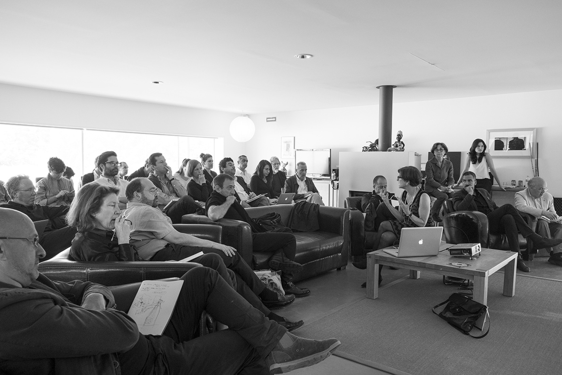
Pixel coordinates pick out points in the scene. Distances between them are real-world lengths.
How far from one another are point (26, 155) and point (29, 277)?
26.2 feet

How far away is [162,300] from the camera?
2.06 m

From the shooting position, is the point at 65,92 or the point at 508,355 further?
the point at 65,92

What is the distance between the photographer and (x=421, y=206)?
14.8ft

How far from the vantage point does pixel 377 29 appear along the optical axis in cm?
432

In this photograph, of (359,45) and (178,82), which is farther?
(178,82)

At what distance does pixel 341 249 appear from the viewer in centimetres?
493

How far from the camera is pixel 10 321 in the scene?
4.19 feet

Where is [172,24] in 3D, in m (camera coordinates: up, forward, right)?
(1.56, 4.20, -1.04)

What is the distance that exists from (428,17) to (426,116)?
18.4 ft

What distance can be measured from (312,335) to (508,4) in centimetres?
310

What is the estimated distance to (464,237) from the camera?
5145mm

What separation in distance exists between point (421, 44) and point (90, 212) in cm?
399

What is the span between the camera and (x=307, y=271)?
4.45 m

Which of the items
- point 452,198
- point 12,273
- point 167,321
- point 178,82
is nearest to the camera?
point 12,273

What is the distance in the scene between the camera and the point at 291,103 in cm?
995

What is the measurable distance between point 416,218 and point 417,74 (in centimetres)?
294

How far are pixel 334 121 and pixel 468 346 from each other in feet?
27.1

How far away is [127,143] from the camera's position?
32.3 feet

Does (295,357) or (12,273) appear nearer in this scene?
(12,273)

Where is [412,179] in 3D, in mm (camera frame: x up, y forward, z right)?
(86, 4703, 1413)

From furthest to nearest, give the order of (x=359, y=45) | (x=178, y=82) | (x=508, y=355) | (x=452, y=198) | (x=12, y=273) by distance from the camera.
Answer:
(x=178, y=82) → (x=452, y=198) → (x=359, y=45) → (x=508, y=355) → (x=12, y=273)

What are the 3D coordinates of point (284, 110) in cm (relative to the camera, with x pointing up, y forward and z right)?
(202, 1157, 8)
